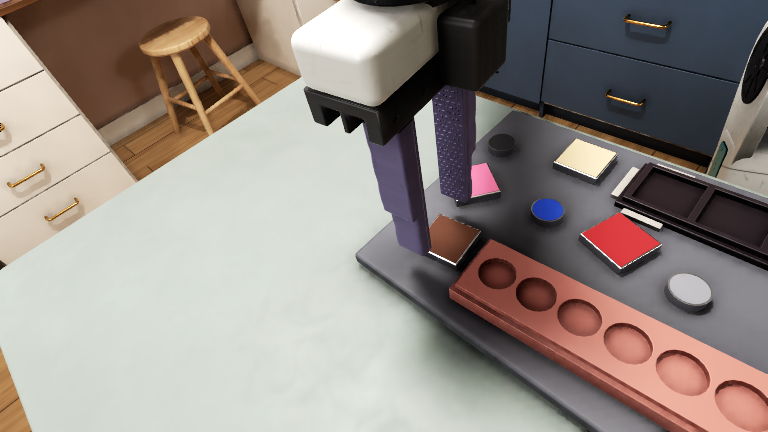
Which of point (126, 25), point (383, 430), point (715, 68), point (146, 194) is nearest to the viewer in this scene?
point (383, 430)

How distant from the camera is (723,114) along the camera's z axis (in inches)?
49.30

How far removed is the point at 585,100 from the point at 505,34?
1.509m

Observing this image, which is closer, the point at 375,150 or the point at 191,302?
the point at 375,150

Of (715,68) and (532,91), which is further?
(532,91)

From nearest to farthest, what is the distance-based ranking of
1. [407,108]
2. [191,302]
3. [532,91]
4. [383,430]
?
[407,108], [383,430], [191,302], [532,91]

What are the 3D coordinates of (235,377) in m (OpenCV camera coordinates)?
(-0.112, 0.122, 0.327)

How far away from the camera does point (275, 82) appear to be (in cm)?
228.0

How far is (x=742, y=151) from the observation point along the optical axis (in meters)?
0.574

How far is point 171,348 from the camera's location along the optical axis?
0.353 metres

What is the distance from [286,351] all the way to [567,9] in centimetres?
144.7

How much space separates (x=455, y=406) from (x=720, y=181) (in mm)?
301

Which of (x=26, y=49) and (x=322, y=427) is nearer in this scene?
(x=322, y=427)

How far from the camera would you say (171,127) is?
2.152 meters

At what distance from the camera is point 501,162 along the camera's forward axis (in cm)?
41.3

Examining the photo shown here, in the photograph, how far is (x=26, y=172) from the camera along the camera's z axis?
1.460 metres

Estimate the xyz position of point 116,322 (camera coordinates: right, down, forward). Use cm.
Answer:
(-23.4, 9.3, 38.0)

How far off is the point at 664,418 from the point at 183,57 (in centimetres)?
246.4

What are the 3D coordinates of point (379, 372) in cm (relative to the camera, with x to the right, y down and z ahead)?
(-0.3, 11.2, 31.1)

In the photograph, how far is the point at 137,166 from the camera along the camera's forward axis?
6.482 feet

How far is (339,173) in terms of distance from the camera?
462 millimetres

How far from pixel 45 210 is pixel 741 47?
2217 millimetres

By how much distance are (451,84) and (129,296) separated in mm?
351
